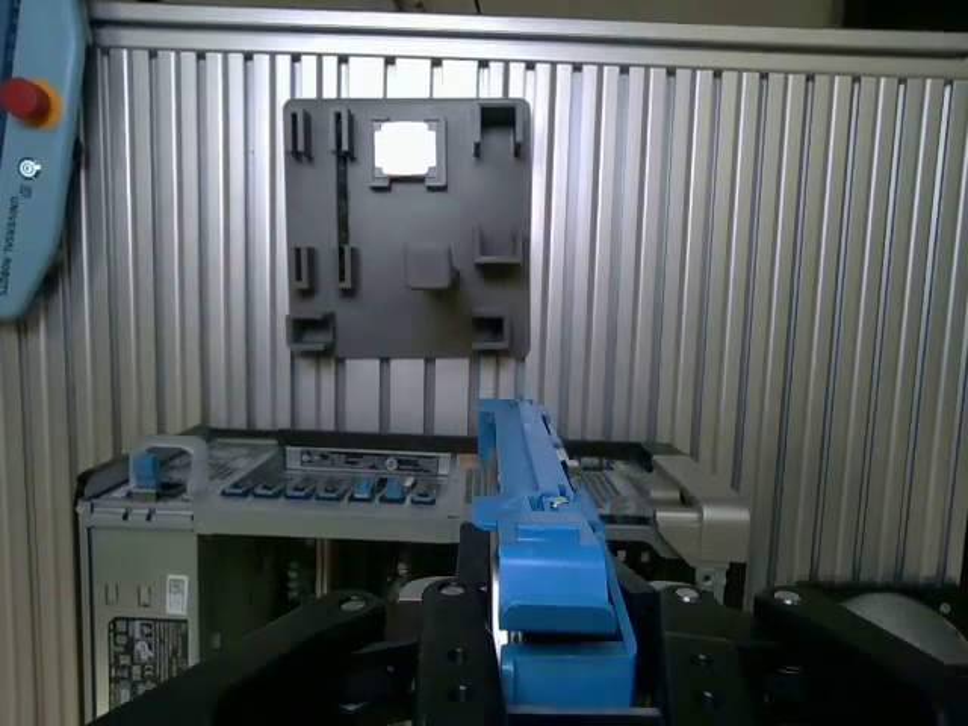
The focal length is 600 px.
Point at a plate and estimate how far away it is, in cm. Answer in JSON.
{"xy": [410, 324], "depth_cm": 51.3}
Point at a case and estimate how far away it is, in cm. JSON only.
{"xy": [153, 607], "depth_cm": 37.3}
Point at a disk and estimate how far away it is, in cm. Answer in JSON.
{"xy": [530, 501], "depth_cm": 14.0}
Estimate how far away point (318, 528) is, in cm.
36.3
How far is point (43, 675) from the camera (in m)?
0.554
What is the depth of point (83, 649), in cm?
37.7
